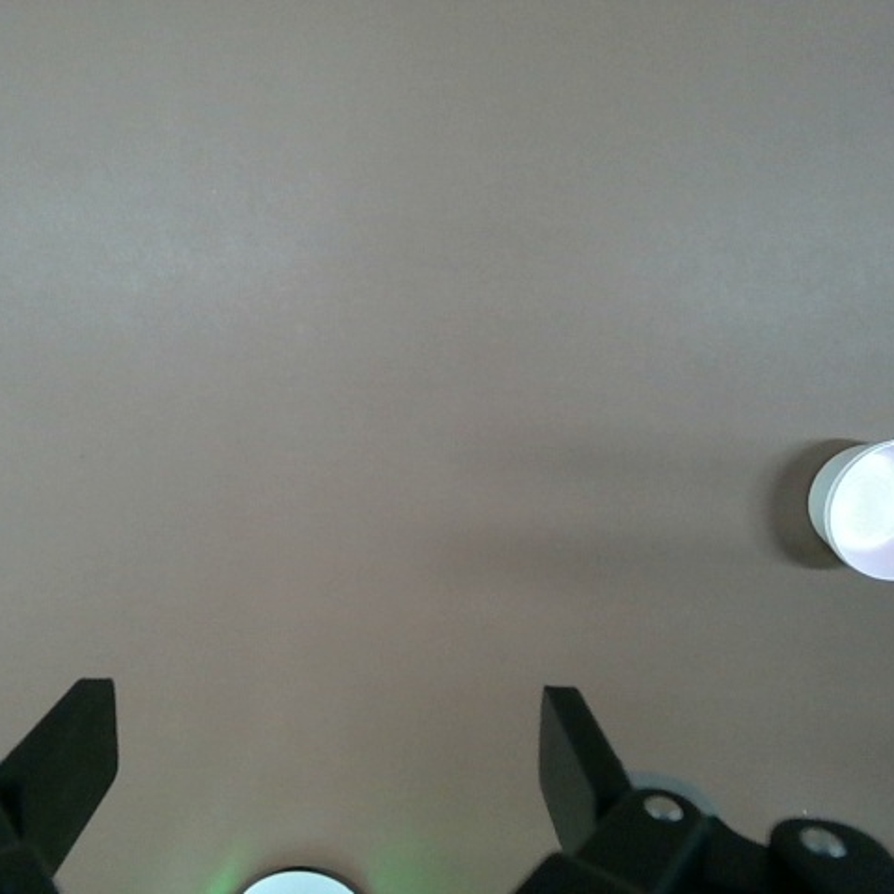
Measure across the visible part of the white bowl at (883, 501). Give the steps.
True size ≈ 11.8 cm
Edges: (886, 442), (886, 580)
Apparent size = 580 − 442 = 138 px
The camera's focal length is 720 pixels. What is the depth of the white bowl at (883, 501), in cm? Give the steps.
Depth = focal length × true size / apparent size = 720 × 11.8 / 138 = 61.6 cm
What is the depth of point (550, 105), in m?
0.594
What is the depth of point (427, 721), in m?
0.678
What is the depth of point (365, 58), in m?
0.589
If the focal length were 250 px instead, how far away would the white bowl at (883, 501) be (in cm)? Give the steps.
Depth = focal length × true size / apparent size = 250 × 11.8 / 138 = 21.4 cm
